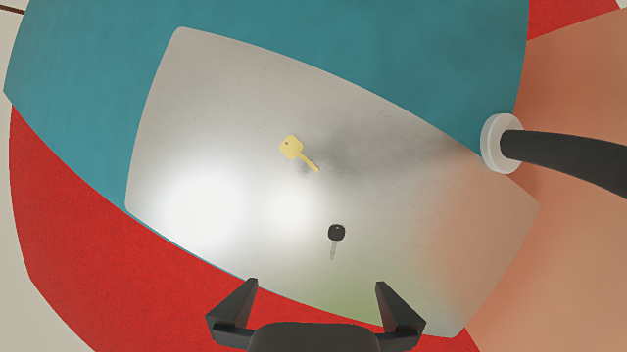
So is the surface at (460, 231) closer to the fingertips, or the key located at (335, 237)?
key located at (335, 237)
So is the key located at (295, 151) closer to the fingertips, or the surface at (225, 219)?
key located at (295, 151)
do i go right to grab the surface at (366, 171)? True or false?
True
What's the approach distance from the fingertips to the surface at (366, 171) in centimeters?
15
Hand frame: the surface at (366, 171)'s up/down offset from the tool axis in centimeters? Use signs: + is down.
-6
